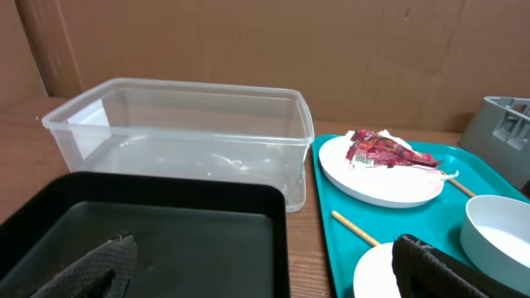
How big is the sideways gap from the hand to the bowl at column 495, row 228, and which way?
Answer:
Measured sideways from the fingers, the position of the bowl at column 495, row 228 is 11.2 inches right.
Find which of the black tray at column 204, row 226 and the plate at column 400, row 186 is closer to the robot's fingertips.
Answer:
Checking the black tray at column 204, row 226 against the plate at column 400, row 186, the one nearer my gripper is the black tray.
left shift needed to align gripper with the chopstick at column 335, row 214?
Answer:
No
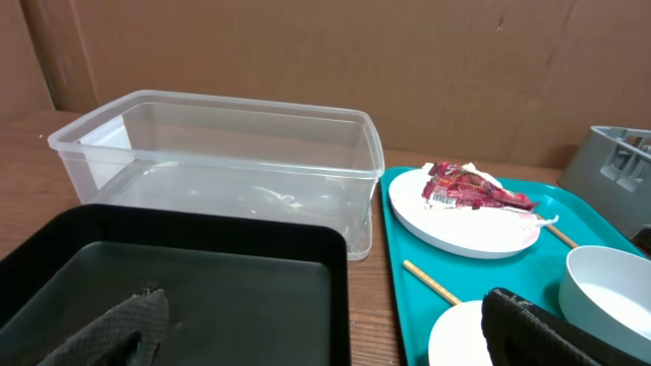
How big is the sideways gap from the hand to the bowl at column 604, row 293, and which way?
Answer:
Measured sideways from the fingers, the position of the bowl at column 604, row 293 is 11.0 inches right.
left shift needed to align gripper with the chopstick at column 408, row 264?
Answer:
No
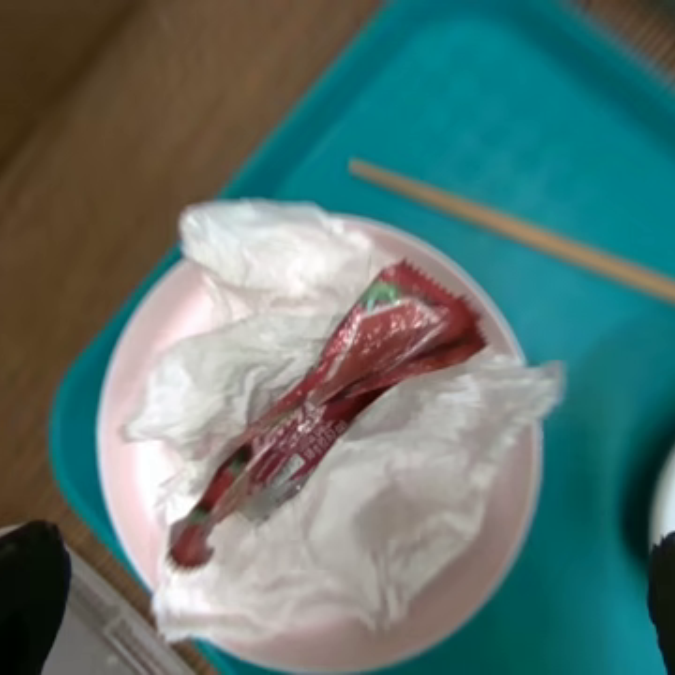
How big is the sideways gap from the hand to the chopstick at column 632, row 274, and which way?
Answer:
Measured sideways from the fingers, the position of the chopstick at column 632, row 274 is 4.3 inches right.
